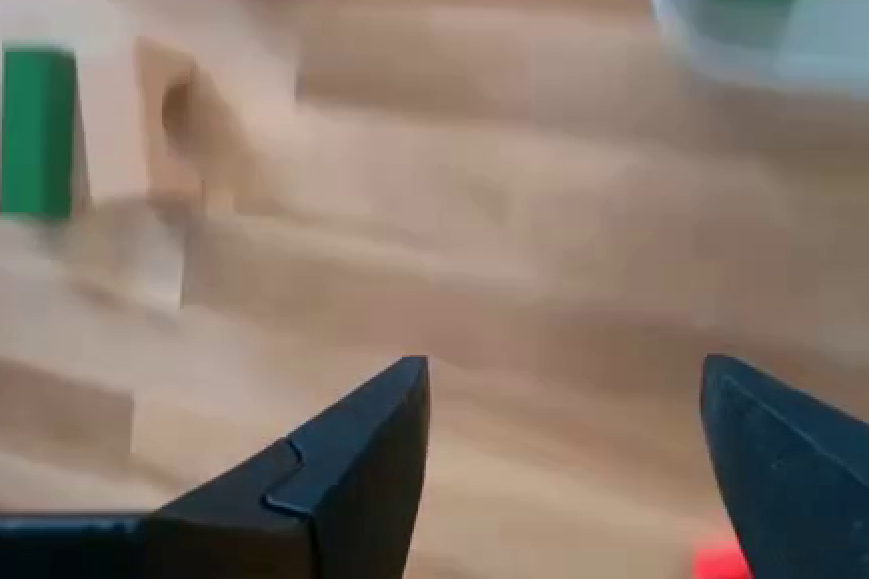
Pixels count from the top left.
If this photo were turned upside down, would the green block at column 39, row 107 show up to the left or right of the red block at column 723, row 575? right
If the green block at column 39, row 107 were pushed straight toward the red block at column 723, row 575, which way would it move from the camera's view, right or left? right
With a dark bar growing down from the image's top, would the green block at column 39, row 107 stay uncovered longer than the red block at column 723, row 575? no
